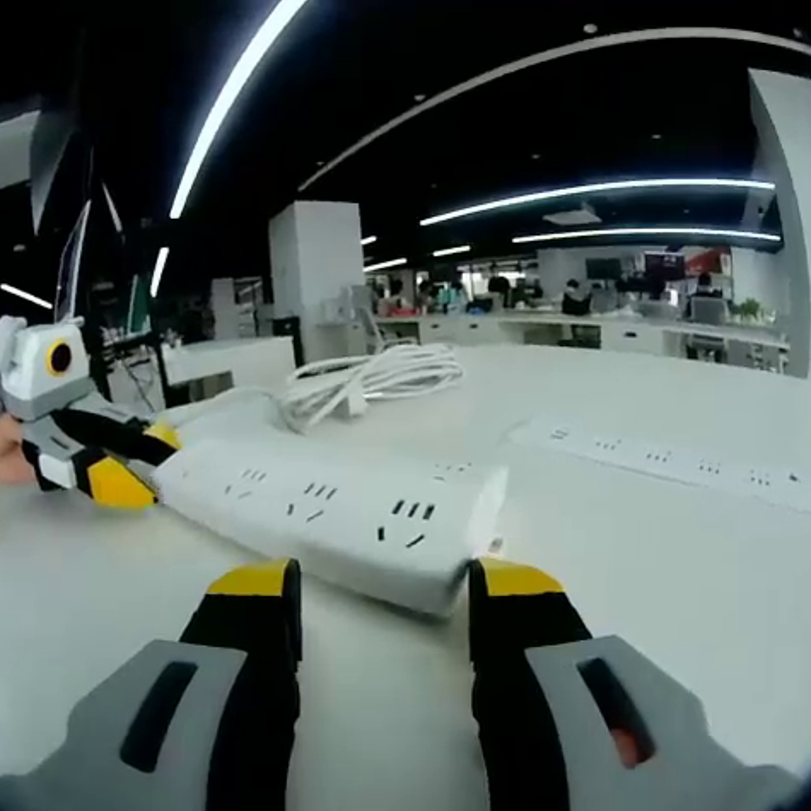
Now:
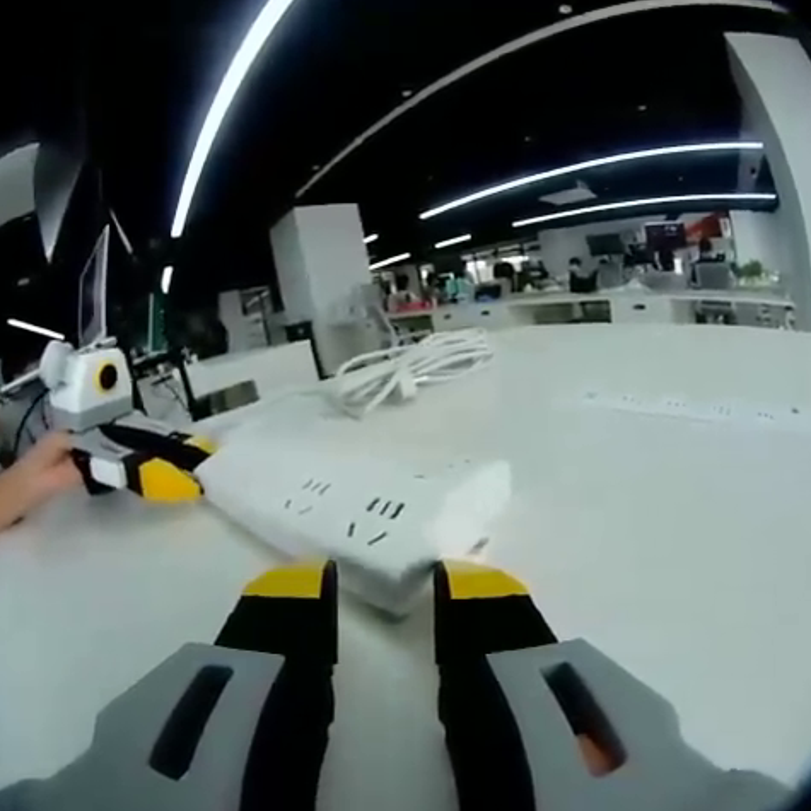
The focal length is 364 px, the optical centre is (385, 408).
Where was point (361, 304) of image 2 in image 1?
[350, 305]
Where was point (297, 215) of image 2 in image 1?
[297, 210]
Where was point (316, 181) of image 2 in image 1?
[319, 177]
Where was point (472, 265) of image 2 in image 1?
[467, 276]
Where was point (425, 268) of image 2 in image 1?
[421, 275]
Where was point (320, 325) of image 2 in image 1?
[306, 322]
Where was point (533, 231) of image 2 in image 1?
[532, 249]
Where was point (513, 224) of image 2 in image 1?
[513, 240]
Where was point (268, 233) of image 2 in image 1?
[267, 224]
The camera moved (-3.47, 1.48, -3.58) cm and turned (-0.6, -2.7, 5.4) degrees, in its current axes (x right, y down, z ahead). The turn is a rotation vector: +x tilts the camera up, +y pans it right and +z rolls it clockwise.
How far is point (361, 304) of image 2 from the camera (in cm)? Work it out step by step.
Match in image 1: (350, 305)
Lens distortion: small
With the camera's turn undone = (350, 305) rotated by (0.6, 2.7, -5.4) degrees = (357, 304)
Parallax in x = 357 - 361 = -4 px, too small to triangulate
Estimated depth ≈ 392.7 cm
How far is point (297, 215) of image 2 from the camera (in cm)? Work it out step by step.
Match in image 1: (297, 210)
Lens distortion: too large to triangulate
Estimated depth ≈ 409.6 cm
